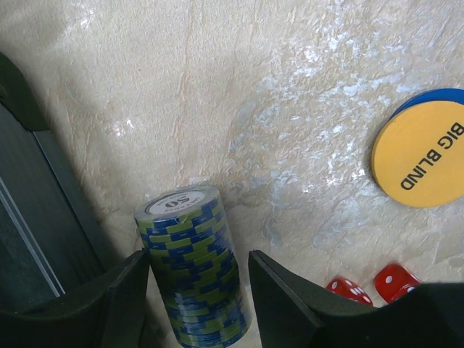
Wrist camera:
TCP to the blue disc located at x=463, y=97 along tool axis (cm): 3.6
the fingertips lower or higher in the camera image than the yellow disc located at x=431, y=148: lower
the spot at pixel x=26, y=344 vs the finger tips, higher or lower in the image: lower
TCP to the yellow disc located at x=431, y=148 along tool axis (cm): 2.4
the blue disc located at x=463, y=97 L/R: right
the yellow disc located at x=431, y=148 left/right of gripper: right
